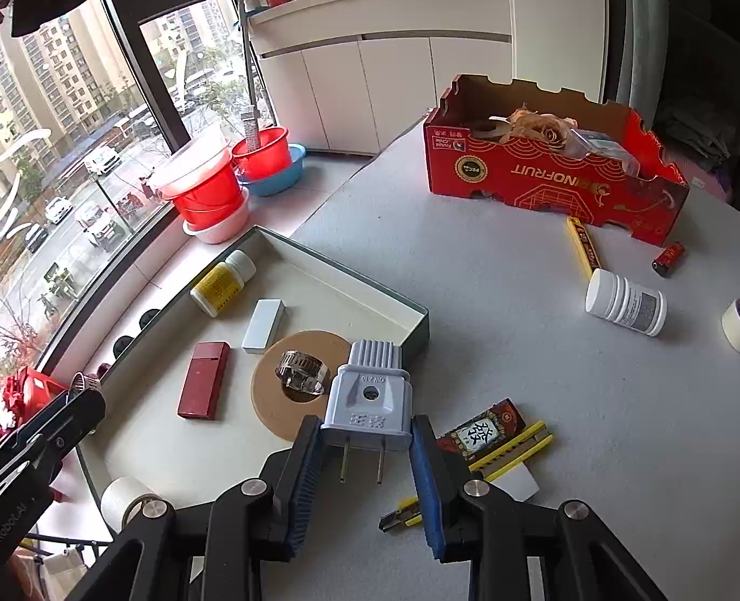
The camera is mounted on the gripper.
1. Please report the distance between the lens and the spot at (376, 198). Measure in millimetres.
381 millimetres
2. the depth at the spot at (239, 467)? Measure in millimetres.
205 millimetres
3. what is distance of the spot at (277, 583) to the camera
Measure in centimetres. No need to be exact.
15 centimetres
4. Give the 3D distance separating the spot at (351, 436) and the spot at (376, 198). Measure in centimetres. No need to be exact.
32 centimetres
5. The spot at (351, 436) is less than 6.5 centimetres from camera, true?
no
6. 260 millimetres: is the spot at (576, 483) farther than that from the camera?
no
